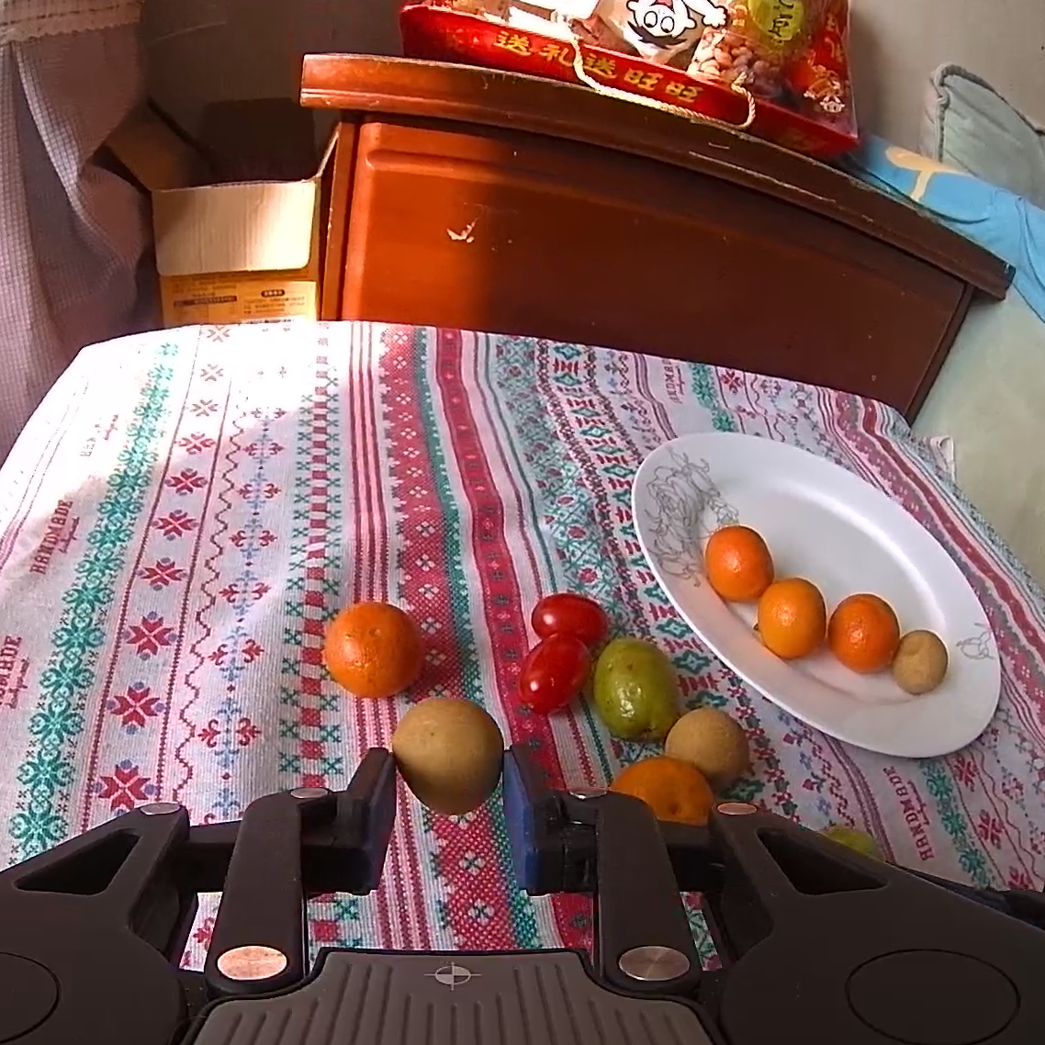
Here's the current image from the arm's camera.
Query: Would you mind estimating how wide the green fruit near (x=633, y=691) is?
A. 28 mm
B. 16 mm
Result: A.
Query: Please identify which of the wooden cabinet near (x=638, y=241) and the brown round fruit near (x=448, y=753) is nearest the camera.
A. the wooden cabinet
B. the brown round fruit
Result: B.
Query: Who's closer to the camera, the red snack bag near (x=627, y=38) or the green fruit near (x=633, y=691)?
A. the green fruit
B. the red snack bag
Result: A.
